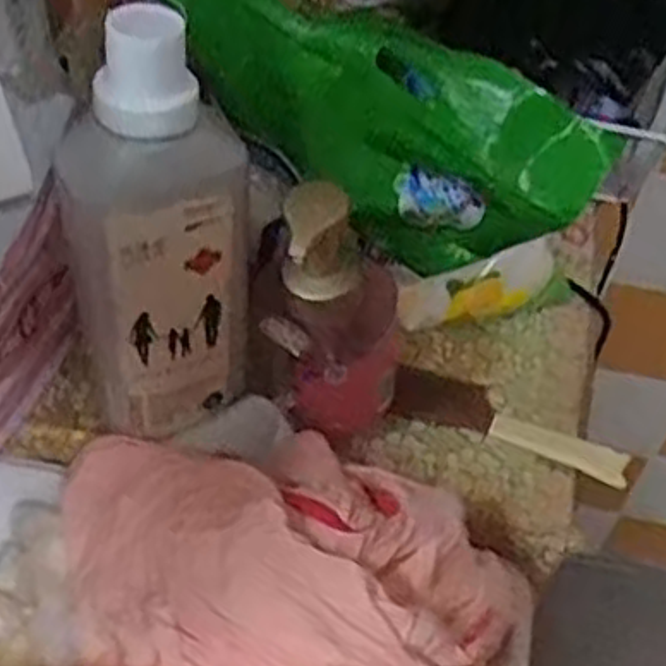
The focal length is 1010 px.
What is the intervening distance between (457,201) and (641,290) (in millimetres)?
718

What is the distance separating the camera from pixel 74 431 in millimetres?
649

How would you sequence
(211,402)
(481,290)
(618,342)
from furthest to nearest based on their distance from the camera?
(618,342)
(481,290)
(211,402)

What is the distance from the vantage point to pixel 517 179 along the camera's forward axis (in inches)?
21.78

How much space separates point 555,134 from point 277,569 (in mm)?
268

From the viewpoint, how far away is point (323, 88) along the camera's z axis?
1.856ft

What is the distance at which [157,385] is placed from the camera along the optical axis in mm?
586

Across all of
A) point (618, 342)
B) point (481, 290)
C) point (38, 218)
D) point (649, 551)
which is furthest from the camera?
point (649, 551)

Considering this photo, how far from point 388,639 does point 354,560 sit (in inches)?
1.79

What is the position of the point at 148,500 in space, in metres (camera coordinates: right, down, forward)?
(-0.106, 0.096, 0.573)

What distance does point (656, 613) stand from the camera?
5.607 ft

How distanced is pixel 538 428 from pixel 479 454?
0.157 feet

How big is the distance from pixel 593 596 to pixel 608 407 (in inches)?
17.59

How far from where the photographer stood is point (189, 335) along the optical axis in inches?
22.57

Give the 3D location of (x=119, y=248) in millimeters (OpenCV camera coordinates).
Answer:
(-107, -42, 508)

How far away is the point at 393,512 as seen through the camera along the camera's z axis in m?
0.576

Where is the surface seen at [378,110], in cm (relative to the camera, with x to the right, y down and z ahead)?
(2.5, -12.0, 55.8)

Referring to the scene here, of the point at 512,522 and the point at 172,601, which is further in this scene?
the point at 512,522

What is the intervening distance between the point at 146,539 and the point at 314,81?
0.884ft

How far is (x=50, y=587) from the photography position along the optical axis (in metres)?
0.569

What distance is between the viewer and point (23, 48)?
77.9 cm

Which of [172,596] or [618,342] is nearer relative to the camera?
[172,596]

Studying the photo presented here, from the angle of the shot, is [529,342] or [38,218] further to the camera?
[529,342]
